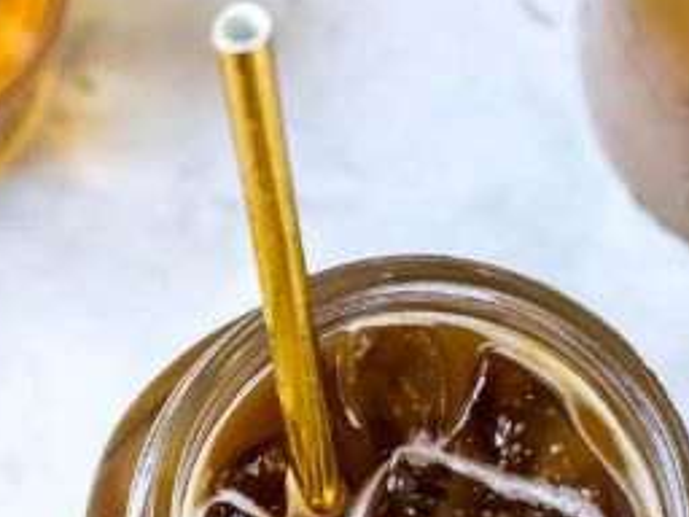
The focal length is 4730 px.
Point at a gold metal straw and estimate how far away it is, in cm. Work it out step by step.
Location: (281, 243)
Edge pixels: (235, 1), (327, 515)
Size in the image = √((327 − 235)² + (515 − 1)²) = 522 px
Real size ≈ 5.8 cm
Depth = focal length × real size / size in the image = 4730 × 5.8 / 522 = 52.6 cm
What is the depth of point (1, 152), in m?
0.670
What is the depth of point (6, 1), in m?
0.649
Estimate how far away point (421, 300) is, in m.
0.581
